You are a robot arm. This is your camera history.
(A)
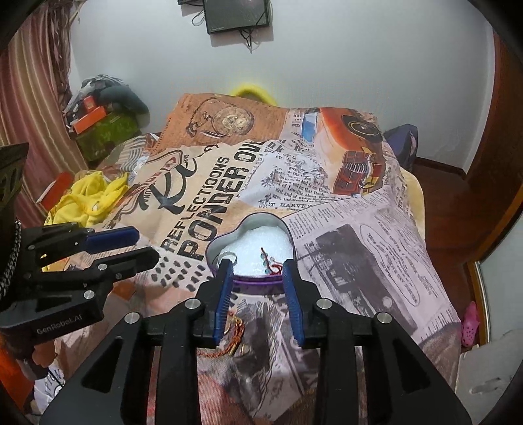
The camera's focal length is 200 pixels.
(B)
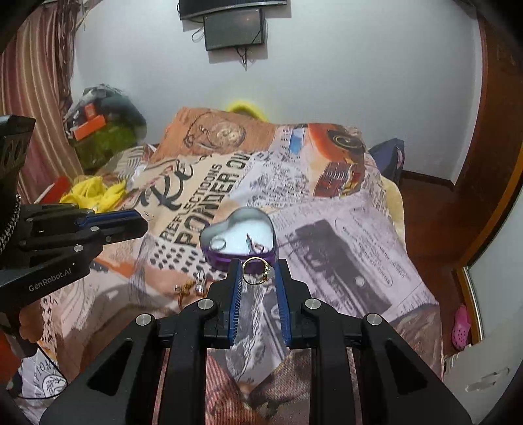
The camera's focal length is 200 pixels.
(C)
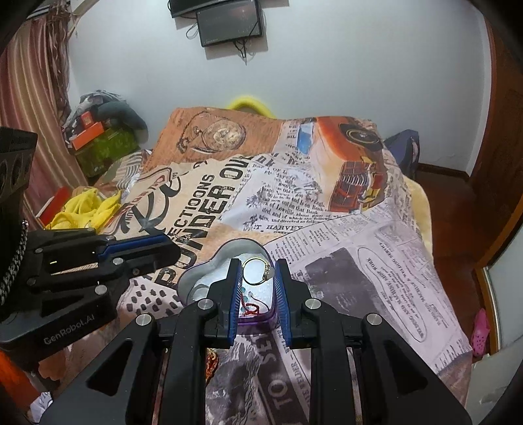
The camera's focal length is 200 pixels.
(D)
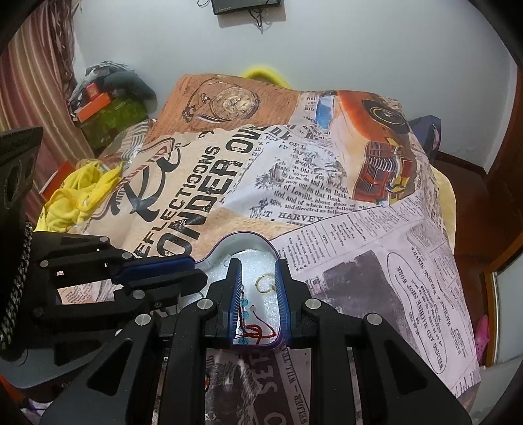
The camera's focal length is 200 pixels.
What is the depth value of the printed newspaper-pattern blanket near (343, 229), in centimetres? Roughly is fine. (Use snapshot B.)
From where the picture was taken, the printed newspaper-pattern blanket near (343, 229) is about 28 cm away.

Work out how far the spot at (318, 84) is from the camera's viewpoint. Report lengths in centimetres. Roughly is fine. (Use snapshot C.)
The spot at (318, 84) is at a depth of 104 cm.

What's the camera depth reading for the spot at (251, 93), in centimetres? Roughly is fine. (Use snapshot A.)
The z-distance from the camera to the spot at (251, 93) is 122 cm.

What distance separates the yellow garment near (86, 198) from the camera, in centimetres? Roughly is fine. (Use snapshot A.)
The photo places the yellow garment near (86, 198) at a depth of 48 cm.

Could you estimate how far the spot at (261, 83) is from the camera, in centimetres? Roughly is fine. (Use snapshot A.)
The camera is separated from the spot at (261, 83) by 115 cm.

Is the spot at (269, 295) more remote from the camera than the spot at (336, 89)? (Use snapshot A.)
nope

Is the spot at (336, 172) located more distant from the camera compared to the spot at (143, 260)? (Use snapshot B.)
yep

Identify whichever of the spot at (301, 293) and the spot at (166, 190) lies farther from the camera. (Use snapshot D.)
Ranking the spot at (301, 293) and the spot at (166, 190) by depth, the farther comes out as the spot at (166, 190).

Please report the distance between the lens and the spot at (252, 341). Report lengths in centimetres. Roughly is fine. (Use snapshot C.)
The spot at (252, 341) sits 16 cm from the camera.

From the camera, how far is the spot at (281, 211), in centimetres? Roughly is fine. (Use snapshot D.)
The spot at (281, 211) sits 23 cm from the camera.

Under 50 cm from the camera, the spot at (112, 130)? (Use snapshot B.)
nope

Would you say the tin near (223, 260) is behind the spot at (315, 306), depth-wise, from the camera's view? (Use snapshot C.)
yep

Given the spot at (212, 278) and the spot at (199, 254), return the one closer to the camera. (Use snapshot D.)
The nearer to the camera, of the spot at (212, 278) and the spot at (199, 254), is the spot at (212, 278).

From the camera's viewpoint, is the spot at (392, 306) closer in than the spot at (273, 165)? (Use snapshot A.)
yep

